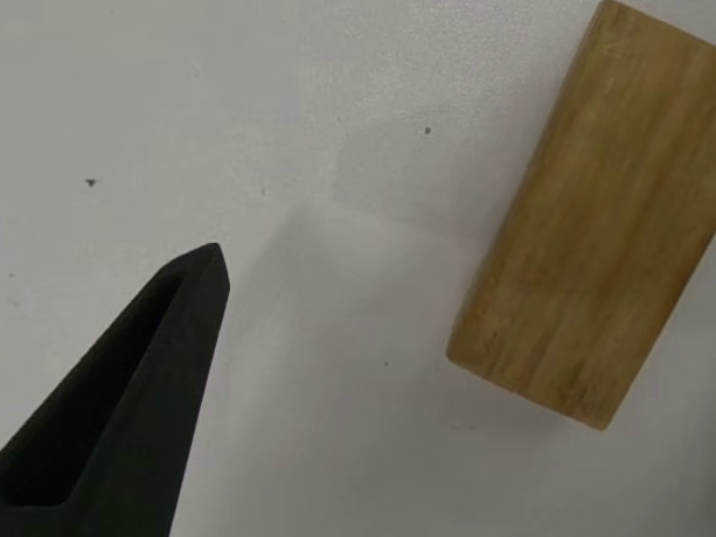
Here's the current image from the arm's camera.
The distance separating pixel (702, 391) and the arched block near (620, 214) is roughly 5.4 cm.
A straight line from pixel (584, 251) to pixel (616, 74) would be 2.6 cm long.
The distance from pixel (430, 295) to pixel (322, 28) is 5.4 cm.
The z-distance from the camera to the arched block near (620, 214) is 10.8 cm.
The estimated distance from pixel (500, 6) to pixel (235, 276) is 7.4 cm.
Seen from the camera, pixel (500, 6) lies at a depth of 13.2 cm.
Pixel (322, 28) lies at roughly 14.1 cm from the camera.
